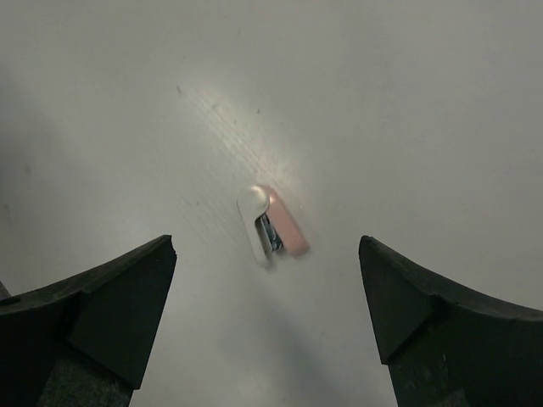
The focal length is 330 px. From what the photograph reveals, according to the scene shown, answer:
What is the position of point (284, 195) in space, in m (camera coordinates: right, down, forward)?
(0.005, -0.005, 0.285)

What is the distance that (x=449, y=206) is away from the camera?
0.273 metres

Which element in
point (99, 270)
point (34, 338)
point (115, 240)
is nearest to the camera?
point (34, 338)

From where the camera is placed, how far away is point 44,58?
12.37 inches

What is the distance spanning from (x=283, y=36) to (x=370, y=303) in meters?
0.252

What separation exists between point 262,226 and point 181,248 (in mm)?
78

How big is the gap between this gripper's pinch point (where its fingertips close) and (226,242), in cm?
14.3

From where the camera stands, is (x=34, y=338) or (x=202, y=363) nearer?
(x=34, y=338)

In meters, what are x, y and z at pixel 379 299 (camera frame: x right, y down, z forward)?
(0.036, 0.035, 0.119)

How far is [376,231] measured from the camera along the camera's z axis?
0.277 meters

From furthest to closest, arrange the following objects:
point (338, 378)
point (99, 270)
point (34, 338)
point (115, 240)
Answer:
point (115, 240), point (338, 378), point (99, 270), point (34, 338)

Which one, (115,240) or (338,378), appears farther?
(115,240)

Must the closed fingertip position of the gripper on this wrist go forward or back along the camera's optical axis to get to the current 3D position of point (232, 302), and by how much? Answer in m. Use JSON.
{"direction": "forward", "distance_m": 0.132}

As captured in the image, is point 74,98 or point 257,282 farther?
point 74,98

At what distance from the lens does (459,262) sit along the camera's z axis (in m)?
0.269

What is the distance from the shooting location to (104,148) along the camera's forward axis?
0.991 feet

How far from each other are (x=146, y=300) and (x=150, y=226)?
18.8 cm

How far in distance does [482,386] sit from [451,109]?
26.5 cm

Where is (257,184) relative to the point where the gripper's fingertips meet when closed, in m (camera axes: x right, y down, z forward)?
(-0.013, -0.033, 0.139)

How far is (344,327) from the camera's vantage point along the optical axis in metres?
0.273

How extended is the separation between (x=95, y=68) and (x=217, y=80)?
119 mm

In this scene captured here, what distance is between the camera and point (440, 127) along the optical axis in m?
0.279

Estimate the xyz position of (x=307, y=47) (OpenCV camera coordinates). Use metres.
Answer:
(0.025, -0.137, 0.294)

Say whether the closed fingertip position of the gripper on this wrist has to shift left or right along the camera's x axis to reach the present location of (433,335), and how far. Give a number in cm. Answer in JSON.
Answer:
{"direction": "right", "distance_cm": 4.3}

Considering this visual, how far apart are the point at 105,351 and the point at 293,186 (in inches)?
8.30

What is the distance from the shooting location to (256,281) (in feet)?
0.923

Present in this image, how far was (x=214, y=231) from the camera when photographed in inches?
11.33
